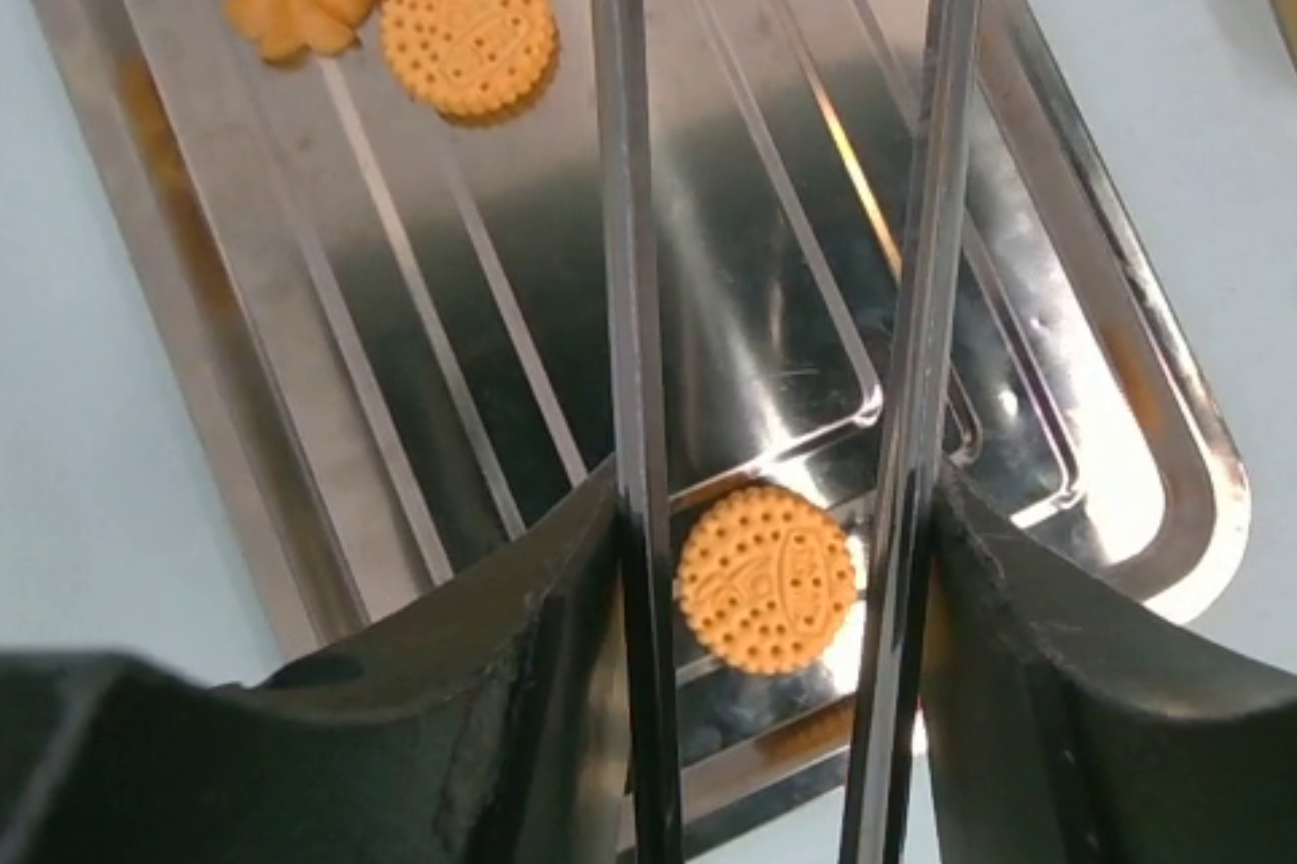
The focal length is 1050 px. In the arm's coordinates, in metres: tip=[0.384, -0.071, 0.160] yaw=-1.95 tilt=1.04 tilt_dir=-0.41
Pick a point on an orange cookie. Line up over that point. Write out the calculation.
Orange cookie: at (765, 569)
Spot straight below the gripper: (754, 496)
Error right in the picture ≈ 0.003 m
Error up in the picture ≈ -0.018 m
Picture right, in the arm's axes = (cos(yaw), sin(yaw)) = (cos(-1.95), sin(-1.95)) = (-0.370, -0.929)
Picture up, in the arm's axes = (-sin(yaw), cos(yaw)) = (0.929, -0.370)
Move = error right × picture right + error up × picture up = 0.003 × (-0.370, -0.929) + (-0.018) × (0.929, -0.370) = (-0.018, 0.004) m
New position = tip + move = (0.384, -0.071) + (-0.018, 0.004) = (0.366, -0.067) m
Length of the move = √((-0.018)² + 0.004²) = 0.018 m
Lined up to begin with (within 0.02 m)? 0.018 < 0.02, so yes
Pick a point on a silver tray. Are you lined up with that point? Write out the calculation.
Silver tray: at (369, 275)
Spot straight below the gripper: (754, 496)
Error right in the picture ≈ -0.108 m
Error up in the picture ≈ 0.063 m
Picture right, in the arm's axes = (cos(yaw), sin(yaw)) = (cos(-1.95), sin(-1.95)) = (-0.370, -0.929)
Picture up, in the arm's axes = (-sin(yaw), cos(yaw)) = (0.929, -0.370)
Move = error right × picture right + error up × picture up = -0.108 × (-0.370, -0.929) + 0.063 × (0.929, -0.370) = (0.098, 0.077) m
New position = tip + move = (0.384, -0.071) + (0.098, 0.077) = (0.482, 0.006) m
Length of the move = √(0.098² + 0.077²) = 0.125 m
Lined up (within 0.02 m)? 0.125 ≥ 0.02, so no
